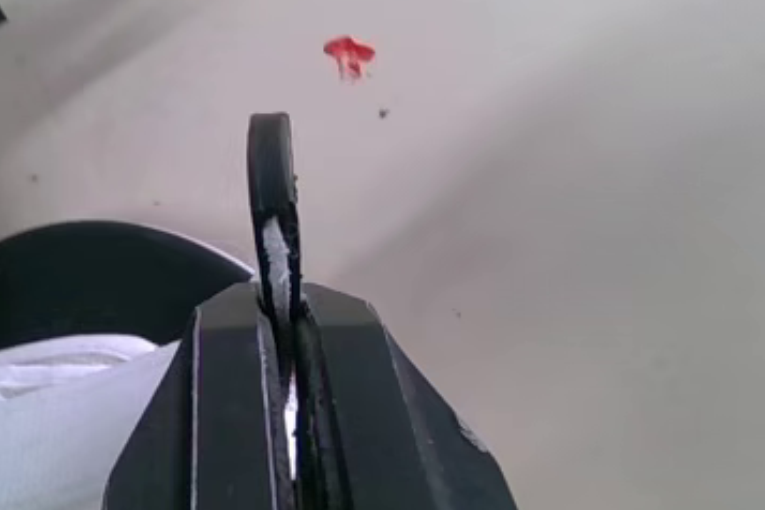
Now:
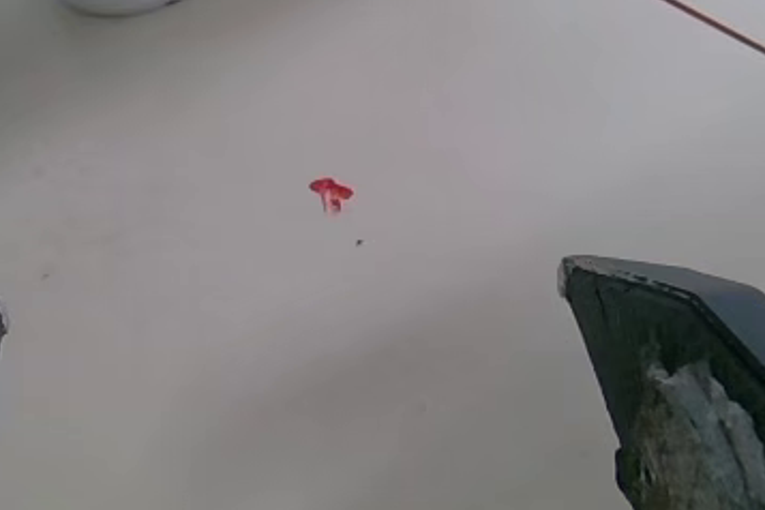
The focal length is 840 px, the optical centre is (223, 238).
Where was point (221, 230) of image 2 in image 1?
[226, 109]
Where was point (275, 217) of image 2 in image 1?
[286, 88]
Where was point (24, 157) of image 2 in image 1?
[8, 42]
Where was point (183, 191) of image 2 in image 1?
[181, 66]
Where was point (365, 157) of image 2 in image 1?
[390, 4]
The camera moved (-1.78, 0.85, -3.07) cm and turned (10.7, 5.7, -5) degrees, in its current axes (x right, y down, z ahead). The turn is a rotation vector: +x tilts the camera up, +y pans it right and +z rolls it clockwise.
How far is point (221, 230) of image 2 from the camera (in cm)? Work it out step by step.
Match in image 1: (226, 109)
Lens distortion: small
With the camera's turn undone = (226, 109) rotated by (-10.7, -5.7, 5) degrees = (147, 264)
Parallax in x = 147 - 221 = -74 px
Pixels from centre = 147 - 223 = -76 px
Depth = (focal length * move right - pixels from centre * move ahead) / parallax = (840 * (-1.78) - (-76) * (-3.07)) / (-74) = (-1495.2 - 233.32) / (-74) = -1728.52 / (-74) = 23.4 cm
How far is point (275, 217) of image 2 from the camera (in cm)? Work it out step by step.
Match in image 1: (286, 88)
Lens distortion: small
With the camera's turn undone = (286, 88) rotated by (-10.7, -5.7, 5) degrees = (208, 249)
Parallax in x = 208 - 275 = -67 px
Pixels from centre = 208 - 223 = -15 px
Depth = (focal length * move right - pixels from centre * move ahead) / parallax = (840 * (-1.78) - (-15) * (-3.07)) / (-67) = (-1495.2 - 46.05) / (-67) = -1541.25 / (-67) = 23.0 cm
